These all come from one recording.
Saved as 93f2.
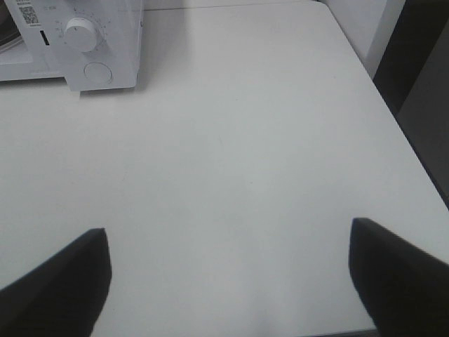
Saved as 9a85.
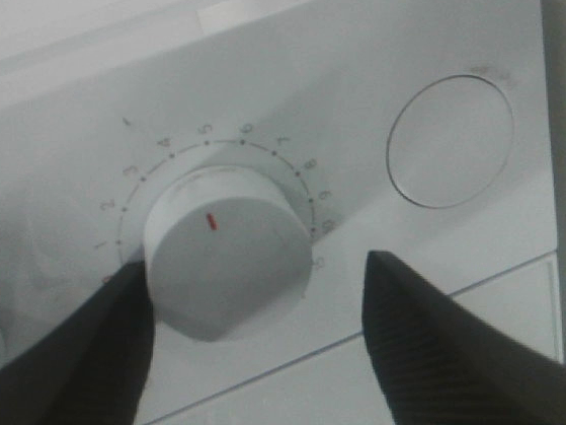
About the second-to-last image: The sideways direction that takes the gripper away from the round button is right.
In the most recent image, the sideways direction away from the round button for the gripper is left.
